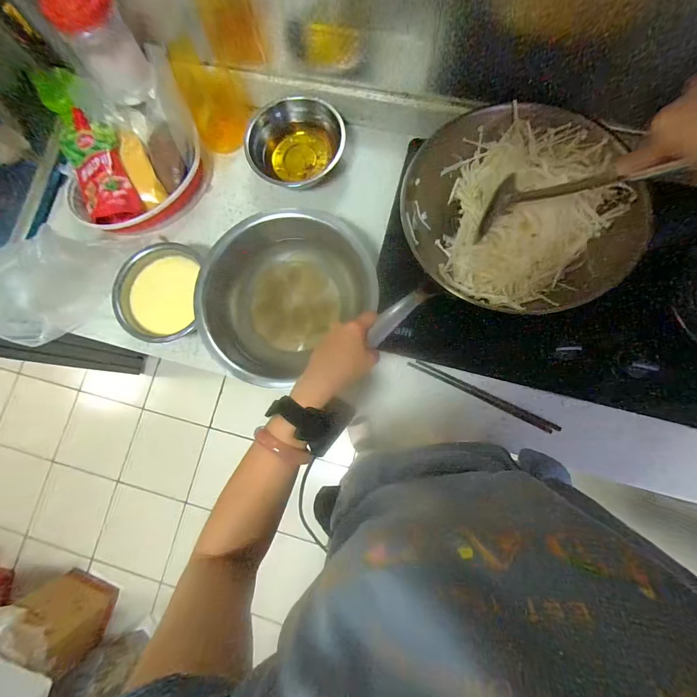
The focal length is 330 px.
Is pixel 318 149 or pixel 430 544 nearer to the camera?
pixel 430 544

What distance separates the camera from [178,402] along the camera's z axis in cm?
154.4

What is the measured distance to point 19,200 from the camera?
61.5 centimetres

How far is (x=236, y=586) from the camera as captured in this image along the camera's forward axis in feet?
0.969

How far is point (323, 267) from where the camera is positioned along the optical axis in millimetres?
598

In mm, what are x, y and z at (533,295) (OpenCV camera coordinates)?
(256, -73, 464)

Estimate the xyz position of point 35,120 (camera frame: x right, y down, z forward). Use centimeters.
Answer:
(-56.0, -40.8, 59.8)

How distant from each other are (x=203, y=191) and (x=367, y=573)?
0.679 meters

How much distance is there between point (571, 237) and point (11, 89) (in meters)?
0.917

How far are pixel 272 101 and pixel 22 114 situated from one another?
0.432 metres

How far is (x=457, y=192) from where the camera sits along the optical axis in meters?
0.524

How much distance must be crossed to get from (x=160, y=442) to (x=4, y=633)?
67.7cm

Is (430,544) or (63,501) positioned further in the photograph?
(63,501)

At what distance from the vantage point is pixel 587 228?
453 millimetres

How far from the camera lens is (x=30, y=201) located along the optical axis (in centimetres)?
62.8

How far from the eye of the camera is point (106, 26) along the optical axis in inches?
21.24

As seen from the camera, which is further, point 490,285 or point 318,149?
point 318,149

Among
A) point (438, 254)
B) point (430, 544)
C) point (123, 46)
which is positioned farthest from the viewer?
point (123, 46)

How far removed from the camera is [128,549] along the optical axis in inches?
52.68

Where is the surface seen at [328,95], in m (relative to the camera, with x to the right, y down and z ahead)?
(-0.036, -0.452, 0.595)

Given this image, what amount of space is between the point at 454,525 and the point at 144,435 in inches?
61.26

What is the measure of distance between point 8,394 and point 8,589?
769mm

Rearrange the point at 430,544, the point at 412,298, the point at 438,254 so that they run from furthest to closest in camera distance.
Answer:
the point at 438,254 → the point at 412,298 → the point at 430,544
